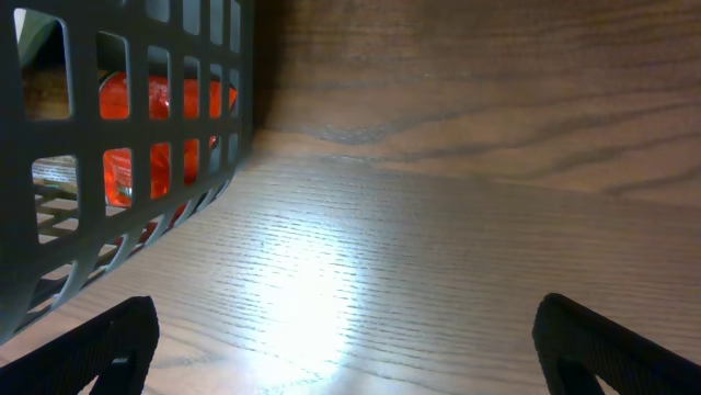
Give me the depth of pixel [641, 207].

0.22 m.

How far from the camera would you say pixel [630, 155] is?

0.21 m.

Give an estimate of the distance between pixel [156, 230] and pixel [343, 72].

0.15 m.

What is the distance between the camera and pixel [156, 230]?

0.16 m.

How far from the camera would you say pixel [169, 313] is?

0.31 m.

